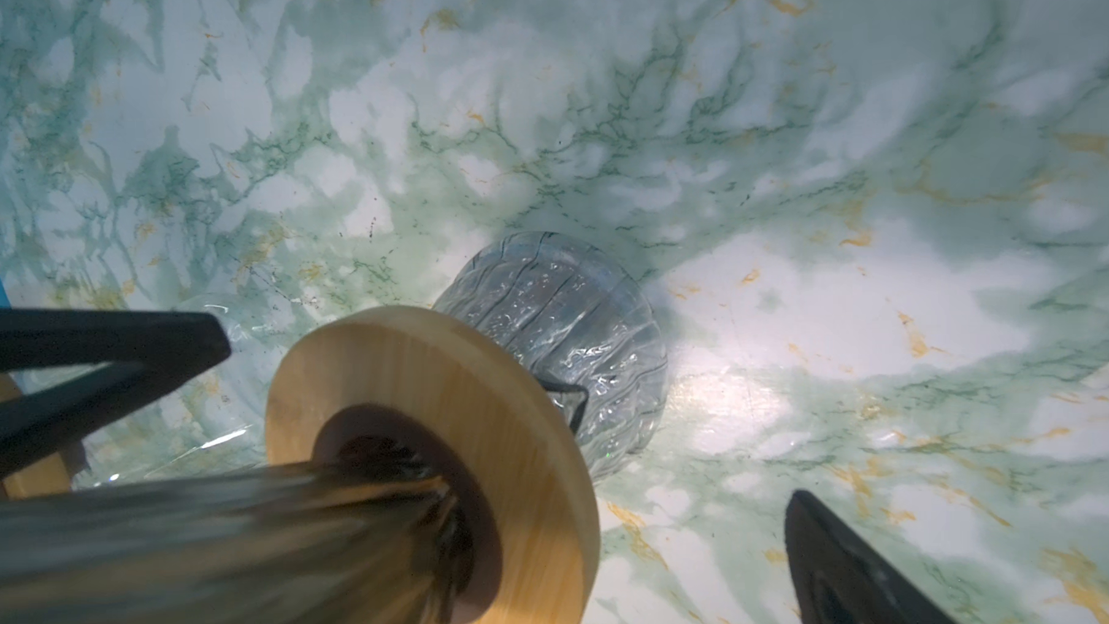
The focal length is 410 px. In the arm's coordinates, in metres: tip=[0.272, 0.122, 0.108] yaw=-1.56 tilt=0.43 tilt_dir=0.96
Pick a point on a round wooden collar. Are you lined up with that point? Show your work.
Round wooden collar: at (396, 373)
Going straight down, the gripper lands at: (588, 514)
Gap right in the picture ≈ -0.044 m
Gap up in the picture ≈ 0.029 m
Picture right, in the arm's axes = (cos(yaw), sin(yaw)) = (cos(-1.56), sin(-1.56)) = (0.011, -1.000)
Picture up, in the arm's axes = (-sin(yaw), cos(yaw)) = (1.000, 0.011)
Move = gap right · picture right + gap up · picture up = -0.044 · (0.011, -1.000) + 0.029 · (1.000, 0.011) = (0.029, 0.044) m
Target = tip + move = (0.272, 0.122) + (0.029, 0.044) = (0.301, 0.166) m
Distance to move = √(0.029² + 0.044²) = 0.053 m
Lined up (within 0.02 m)? 0.053 ≥ 0.02, so no
